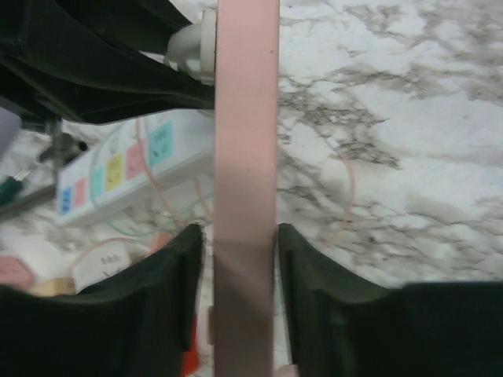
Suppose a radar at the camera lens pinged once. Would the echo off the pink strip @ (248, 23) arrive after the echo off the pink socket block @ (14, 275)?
no
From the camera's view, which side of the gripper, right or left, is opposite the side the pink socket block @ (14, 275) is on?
right
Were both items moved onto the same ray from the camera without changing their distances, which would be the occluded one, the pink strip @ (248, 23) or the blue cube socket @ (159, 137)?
the blue cube socket
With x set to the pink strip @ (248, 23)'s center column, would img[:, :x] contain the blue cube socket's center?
yes
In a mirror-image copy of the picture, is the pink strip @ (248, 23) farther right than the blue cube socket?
no
